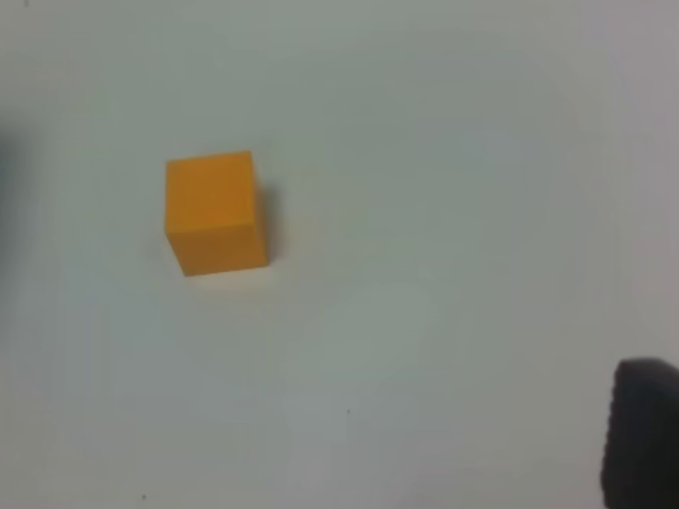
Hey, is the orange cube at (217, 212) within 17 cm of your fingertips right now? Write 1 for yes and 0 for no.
0
